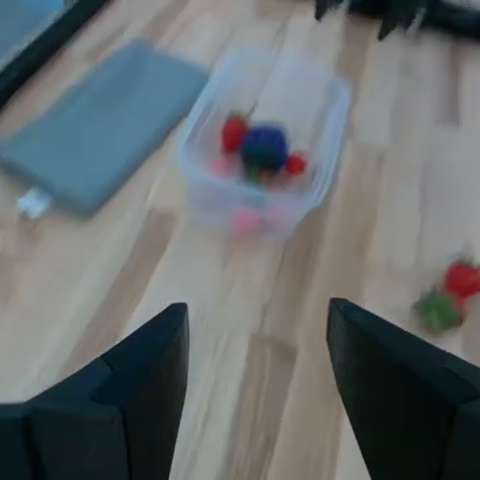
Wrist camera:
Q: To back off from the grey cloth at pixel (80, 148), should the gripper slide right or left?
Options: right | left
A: right
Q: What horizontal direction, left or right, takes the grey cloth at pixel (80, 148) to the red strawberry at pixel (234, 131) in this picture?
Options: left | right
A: right
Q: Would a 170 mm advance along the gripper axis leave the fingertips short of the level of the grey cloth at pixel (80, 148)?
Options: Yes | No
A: Yes
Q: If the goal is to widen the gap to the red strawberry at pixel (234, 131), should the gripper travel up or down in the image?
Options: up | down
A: down
